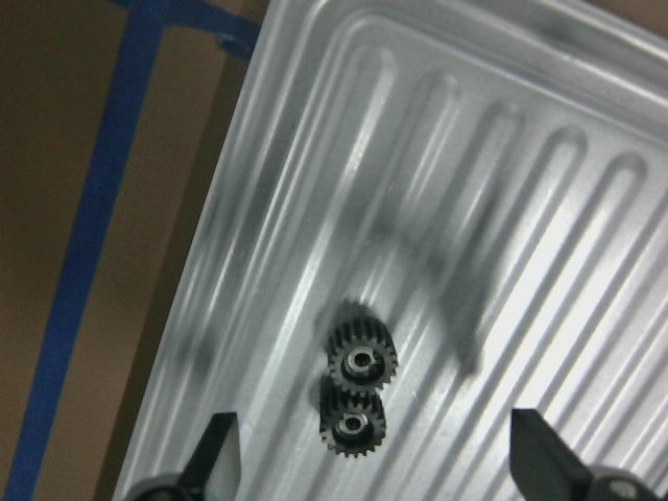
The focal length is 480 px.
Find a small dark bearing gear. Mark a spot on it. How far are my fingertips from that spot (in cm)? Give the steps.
Where the fingertips would meet: at (372, 428), depth ~ 16.0 cm
Small dark bearing gear: at (353, 425), depth ~ 16.0 cm
Ahead = object depth - fingertip depth = 16.0 - 16.0 = 0.0 cm
Right of the fingertips ~ -0.6 cm
Down from the fingertips ~ -0.1 cm
Distance = sqrt(ahead**2 + right**2 + down**2) = sqrt(0.0**2 + (-0.6)**2 + (-0.1)**2) = 0.6 cm
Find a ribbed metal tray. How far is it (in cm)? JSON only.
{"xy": [449, 166], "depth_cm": 14.0}
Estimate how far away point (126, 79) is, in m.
0.134
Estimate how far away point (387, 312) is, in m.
0.153
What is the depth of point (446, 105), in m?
0.135
